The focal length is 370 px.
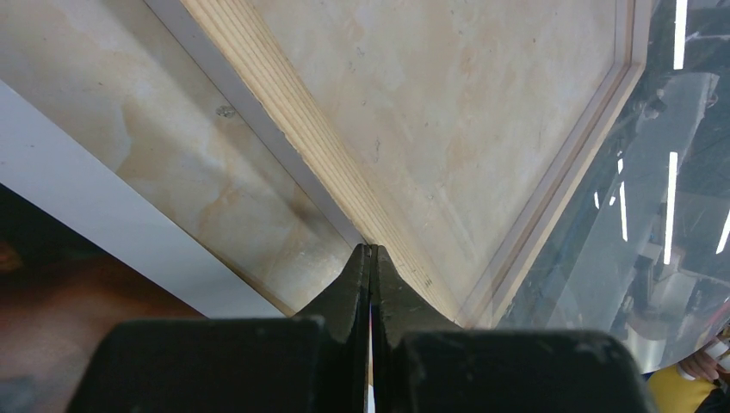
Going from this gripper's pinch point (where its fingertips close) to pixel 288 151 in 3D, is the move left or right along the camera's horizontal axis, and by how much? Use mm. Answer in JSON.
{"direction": "left", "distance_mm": 29}

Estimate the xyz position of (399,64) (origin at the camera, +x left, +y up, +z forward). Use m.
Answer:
(-0.012, 0.061, 0.159)

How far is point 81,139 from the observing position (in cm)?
9.1

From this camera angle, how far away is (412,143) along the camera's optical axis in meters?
0.18

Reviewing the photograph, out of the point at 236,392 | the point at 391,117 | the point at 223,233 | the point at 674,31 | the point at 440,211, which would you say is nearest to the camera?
the point at 236,392

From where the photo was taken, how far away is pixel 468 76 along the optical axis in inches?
7.76

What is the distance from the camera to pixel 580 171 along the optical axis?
1.044 ft

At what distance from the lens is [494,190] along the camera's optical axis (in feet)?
0.83

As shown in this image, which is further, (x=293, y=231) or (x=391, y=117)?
(x=391, y=117)

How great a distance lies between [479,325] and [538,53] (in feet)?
0.65

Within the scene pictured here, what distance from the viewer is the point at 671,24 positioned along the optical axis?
396 millimetres

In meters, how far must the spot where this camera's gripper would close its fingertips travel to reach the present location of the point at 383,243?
0.02

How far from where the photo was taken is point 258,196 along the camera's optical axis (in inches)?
5.10

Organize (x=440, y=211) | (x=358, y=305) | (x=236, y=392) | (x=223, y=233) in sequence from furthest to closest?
(x=440, y=211), (x=223, y=233), (x=358, y=305), (x=236, y=392)

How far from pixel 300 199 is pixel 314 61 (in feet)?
0.17

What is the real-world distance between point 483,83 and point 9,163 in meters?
0.20

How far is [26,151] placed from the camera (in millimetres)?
81

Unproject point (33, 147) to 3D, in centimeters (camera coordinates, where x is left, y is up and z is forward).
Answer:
(7.5, 1.3, 8.2)

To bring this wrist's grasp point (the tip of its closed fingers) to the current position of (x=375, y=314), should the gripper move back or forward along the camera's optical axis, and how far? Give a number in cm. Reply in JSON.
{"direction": "back", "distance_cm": 6.9}

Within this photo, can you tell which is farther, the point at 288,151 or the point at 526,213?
the point at 526,213

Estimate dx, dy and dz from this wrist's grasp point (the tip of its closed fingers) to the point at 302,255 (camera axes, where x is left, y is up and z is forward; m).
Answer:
(0.028, 0.000, 0.001)

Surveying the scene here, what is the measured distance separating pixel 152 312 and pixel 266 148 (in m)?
0.06

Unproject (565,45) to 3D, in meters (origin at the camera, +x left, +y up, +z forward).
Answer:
(-0.141, 0.117, 0.268)

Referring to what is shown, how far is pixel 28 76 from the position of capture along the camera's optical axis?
8.2cm

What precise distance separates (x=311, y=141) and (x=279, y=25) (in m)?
0.04

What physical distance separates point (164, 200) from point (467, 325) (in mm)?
231

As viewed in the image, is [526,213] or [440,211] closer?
[440,211]
